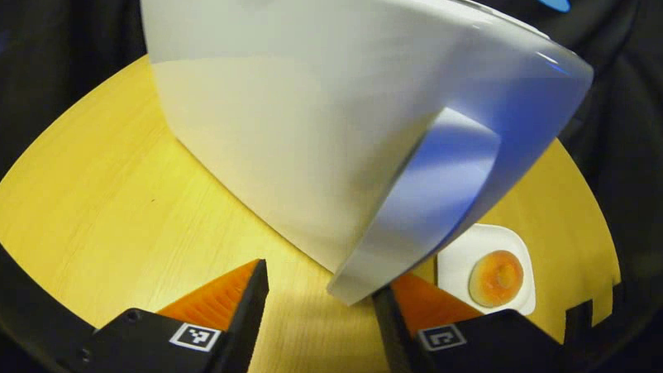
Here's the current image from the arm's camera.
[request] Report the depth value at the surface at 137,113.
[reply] About 36 centimetres
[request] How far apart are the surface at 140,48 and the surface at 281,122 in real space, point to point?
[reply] About 95 centimetres
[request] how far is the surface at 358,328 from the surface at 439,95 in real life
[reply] About 22 centimetres
